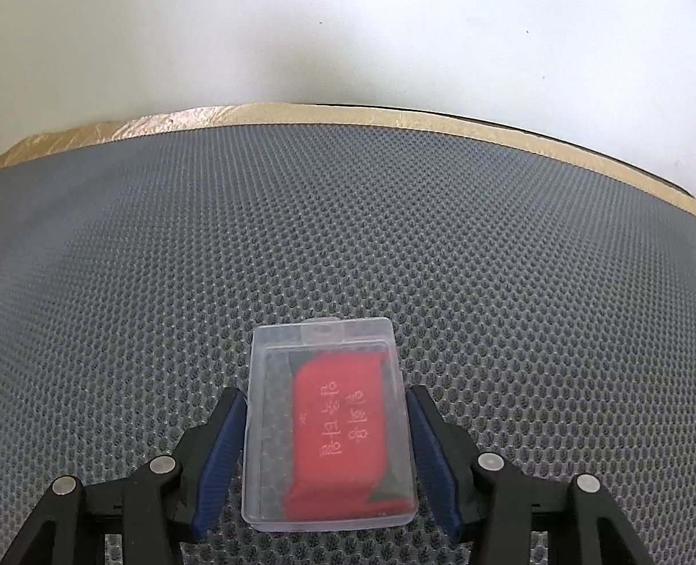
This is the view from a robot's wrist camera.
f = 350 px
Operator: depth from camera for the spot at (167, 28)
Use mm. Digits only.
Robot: 324
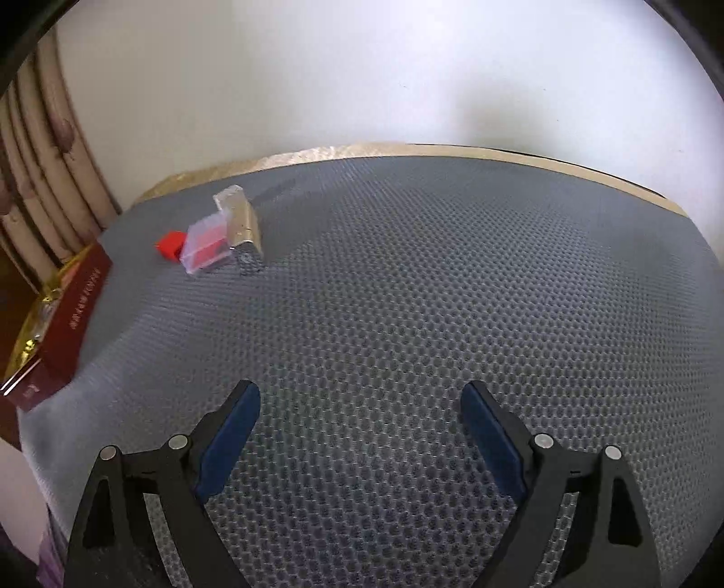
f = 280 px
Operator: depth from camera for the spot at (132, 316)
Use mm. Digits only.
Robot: 205
